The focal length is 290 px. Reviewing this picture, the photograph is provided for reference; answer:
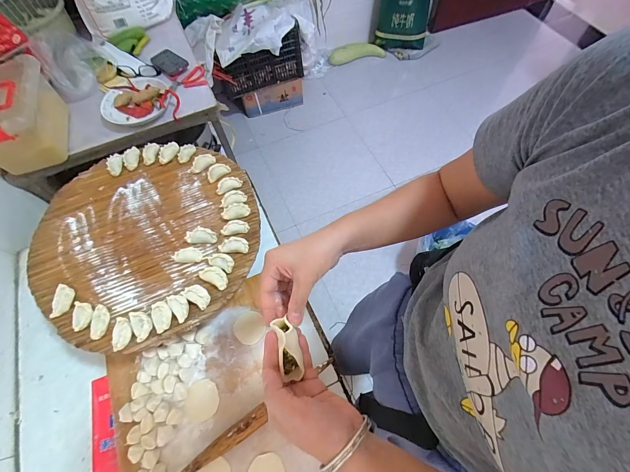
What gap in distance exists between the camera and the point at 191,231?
598 mm

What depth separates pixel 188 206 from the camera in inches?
25.17

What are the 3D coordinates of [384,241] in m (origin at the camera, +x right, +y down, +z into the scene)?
(0.092, 0.007, 0.383)

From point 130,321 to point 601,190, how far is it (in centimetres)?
63.1

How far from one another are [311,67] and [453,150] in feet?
3.734

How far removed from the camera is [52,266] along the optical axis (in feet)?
1.916

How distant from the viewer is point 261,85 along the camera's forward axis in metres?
1.813

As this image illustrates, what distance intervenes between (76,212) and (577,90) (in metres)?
0.840

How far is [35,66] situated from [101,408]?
36.37 inches

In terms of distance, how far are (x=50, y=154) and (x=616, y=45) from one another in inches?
43.78

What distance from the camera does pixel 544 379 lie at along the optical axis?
192 millimetres

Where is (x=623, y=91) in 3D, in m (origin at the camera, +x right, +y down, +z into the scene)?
(0.194, -0.091, 0.182)

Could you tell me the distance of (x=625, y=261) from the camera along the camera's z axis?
0.174 meters

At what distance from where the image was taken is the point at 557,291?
0.202 m

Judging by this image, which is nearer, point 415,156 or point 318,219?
point 318,219

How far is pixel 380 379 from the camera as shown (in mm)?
431

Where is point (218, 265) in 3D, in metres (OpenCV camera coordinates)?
(-0.184, 0.056, 0.554)

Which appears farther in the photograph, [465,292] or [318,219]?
[318,219]

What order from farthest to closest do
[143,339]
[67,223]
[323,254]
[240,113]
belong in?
[240,113]
[67,223]
[143,339]
[323,254]

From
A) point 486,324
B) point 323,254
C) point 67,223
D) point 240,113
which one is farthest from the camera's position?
point 240,113

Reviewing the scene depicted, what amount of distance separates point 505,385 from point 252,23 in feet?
6.536

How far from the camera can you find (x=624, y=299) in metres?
0.171

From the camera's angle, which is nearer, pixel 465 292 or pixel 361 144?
pixel 465 292
